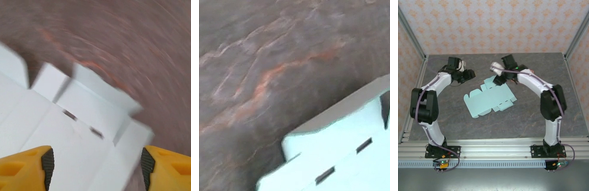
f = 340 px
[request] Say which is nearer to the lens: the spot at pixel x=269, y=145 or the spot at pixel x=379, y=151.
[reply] The spot at pixel x=269, y=145 is nearer.
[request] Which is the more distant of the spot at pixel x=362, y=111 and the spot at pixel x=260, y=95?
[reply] The spot at pixel x=362, y=111 is the more distant one.
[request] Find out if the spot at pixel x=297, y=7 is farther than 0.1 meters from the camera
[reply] Yes
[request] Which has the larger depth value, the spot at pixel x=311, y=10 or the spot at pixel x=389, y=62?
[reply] The spot at pixel x=389, y=62, by depth.
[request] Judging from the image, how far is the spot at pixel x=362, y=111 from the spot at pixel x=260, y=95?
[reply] It's about 0.097 meters.
